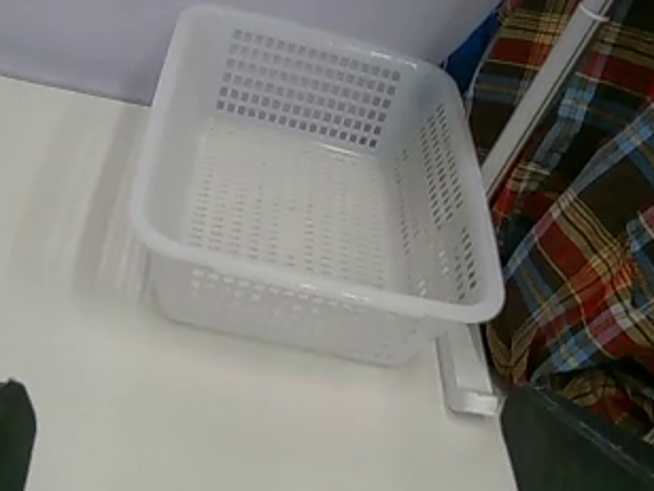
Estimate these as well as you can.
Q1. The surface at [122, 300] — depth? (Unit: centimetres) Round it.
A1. 61 centimeters

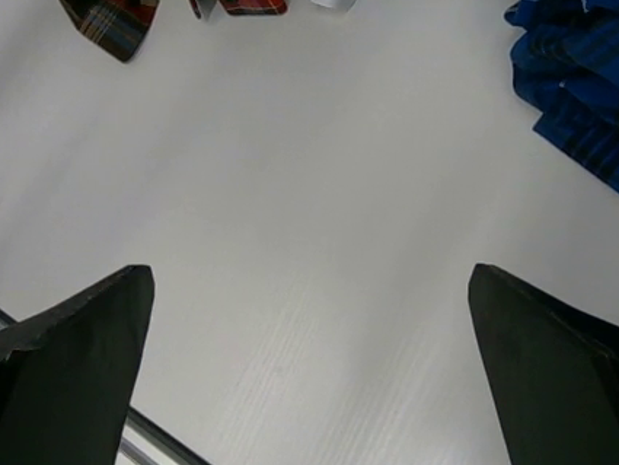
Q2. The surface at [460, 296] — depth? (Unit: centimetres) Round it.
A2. 40 centimeters

